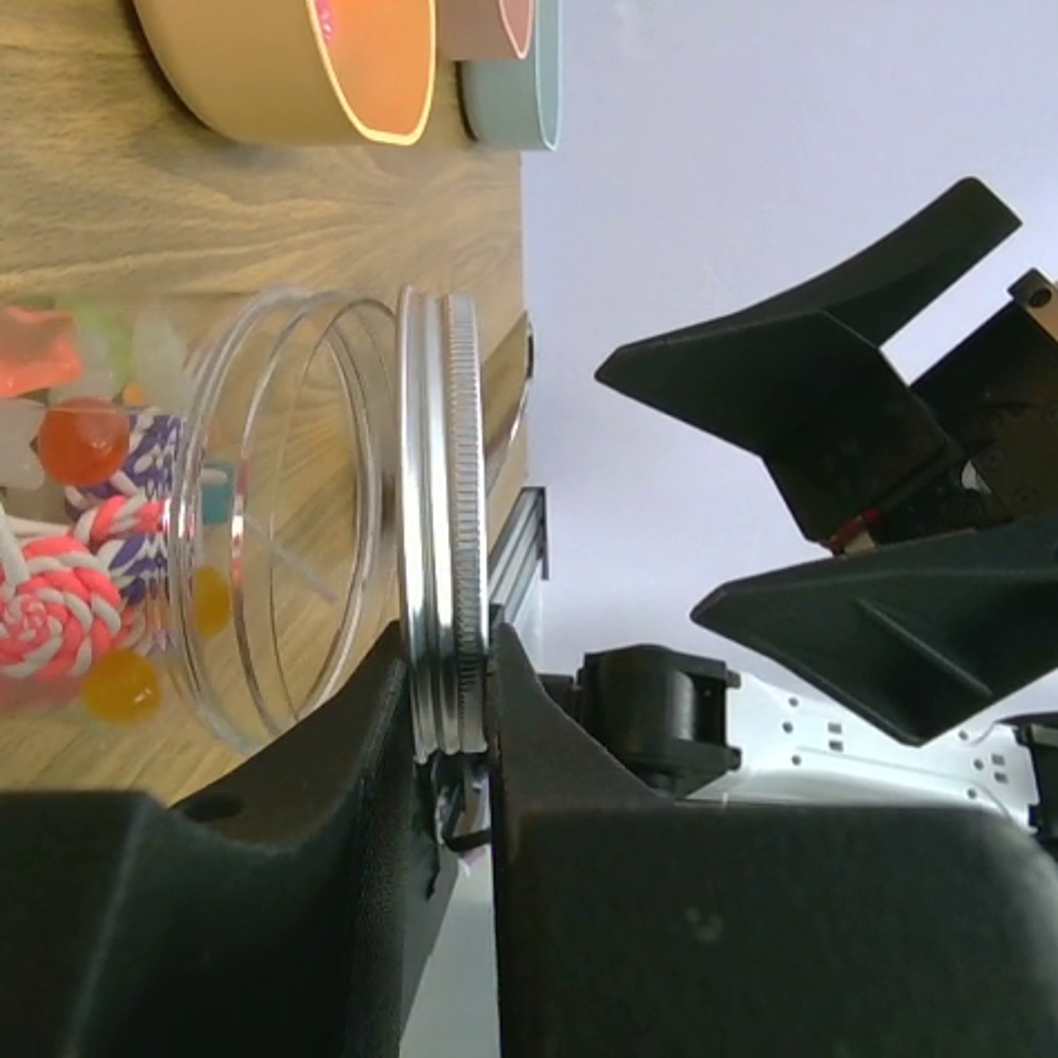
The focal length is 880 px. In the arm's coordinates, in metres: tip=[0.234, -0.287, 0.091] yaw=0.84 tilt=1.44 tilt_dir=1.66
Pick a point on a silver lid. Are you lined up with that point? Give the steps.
Silver lid: pixel (440, 356)
Where the gripper would land, going straight down: (37, 628)
Error right in the picture ≈ -0.016 m (measured parallel to the ground, though from here the point appears right of the landing spot)
Error up in the picture ≈ 0.046 m
Picture right, in the arm's axes = (cos(yaw), sin(yaw)) = (cos(0.84), sin(0.84)) = (0.667, 0.745)
Picture up, in the arm's axes = (-sin(yaw), cos(yaw)) = (-0.745, 0.667)
Move = error right × picture right + error up × picture up = -0.016 × (0.667, 0.745) + 0.046 × (-0.745, 0.667) = (-0.045, 0.019) m
Target = tip + move = (0.234, -0.287) + (-0.045, 0.019) = (0.189, -0.268) m
Length of the move = √((-0.045)² + 0.019²) = 0.049 m
Lined up (within 0.02 m)? 0.049 ≥ 0.02, so no
